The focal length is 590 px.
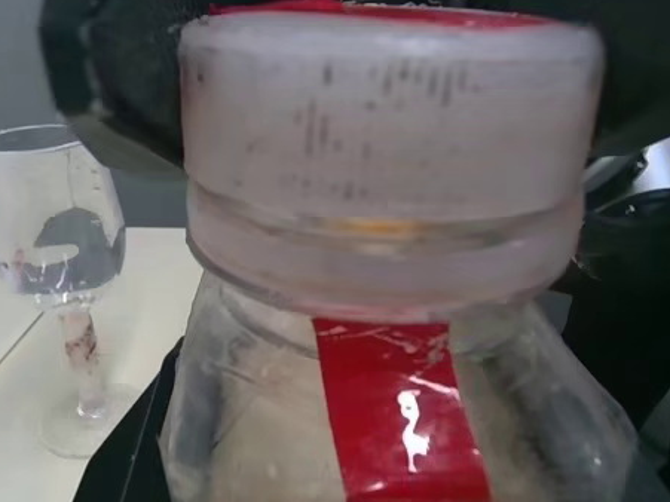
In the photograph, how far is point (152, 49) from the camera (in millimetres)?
60

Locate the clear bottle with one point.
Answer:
(397,421)

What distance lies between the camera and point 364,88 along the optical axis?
5.6cm

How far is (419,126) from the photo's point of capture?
2.21 inches

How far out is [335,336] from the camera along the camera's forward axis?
59 millimetres

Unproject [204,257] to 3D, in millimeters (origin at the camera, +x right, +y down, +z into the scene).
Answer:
(-14, 1, 62)

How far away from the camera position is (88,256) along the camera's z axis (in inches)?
11.05

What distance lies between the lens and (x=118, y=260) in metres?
0.29

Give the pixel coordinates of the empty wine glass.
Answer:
(52, 235)

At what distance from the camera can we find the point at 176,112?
0.203 feet

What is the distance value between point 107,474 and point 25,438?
0.31 m

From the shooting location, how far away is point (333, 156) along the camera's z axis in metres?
0.06

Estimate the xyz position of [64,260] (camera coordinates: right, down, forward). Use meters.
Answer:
(-0.131, 0.005, 0.275)

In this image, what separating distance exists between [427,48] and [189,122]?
0.02 metres

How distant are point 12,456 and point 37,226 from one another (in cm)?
14.0
